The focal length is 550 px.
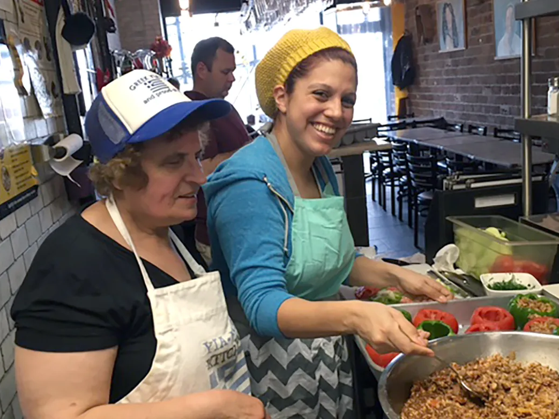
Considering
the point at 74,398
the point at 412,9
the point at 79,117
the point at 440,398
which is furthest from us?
the point at 412,9

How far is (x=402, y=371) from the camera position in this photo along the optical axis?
1266mm

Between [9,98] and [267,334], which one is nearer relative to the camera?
[267,334]

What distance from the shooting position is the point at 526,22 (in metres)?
2.13

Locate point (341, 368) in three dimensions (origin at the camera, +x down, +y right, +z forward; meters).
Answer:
(0.49, 0.19, 1.70)

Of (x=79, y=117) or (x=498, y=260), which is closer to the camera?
(x=498, y=260)

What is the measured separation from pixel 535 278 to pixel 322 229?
90cm

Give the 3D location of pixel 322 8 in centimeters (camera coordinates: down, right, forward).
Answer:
(-211, 45, 581)

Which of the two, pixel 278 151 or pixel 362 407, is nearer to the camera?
pixel 278 151

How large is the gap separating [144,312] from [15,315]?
24cm

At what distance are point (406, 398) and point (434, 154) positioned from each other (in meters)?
4.70

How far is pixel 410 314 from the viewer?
180cm

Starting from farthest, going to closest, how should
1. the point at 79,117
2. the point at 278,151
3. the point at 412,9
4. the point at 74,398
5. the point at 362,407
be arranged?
the point at 412,9 > the point at 79,117 > the point at 362,407 > the point at 278,151 > the point at 74,398

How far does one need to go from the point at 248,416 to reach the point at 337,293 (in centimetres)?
80

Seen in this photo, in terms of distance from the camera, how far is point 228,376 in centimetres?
132

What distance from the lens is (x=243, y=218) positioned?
1.43m

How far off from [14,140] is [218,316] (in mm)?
1430

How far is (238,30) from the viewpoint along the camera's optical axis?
925 centimetres

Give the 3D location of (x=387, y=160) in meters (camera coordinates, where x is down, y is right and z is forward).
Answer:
(-0.61, 1.36, 6.97)

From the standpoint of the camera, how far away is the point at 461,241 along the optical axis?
2.23 meters

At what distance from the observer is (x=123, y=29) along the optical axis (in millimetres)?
7180

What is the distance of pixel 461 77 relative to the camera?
735 centimetres

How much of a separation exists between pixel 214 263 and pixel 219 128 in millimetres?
1473
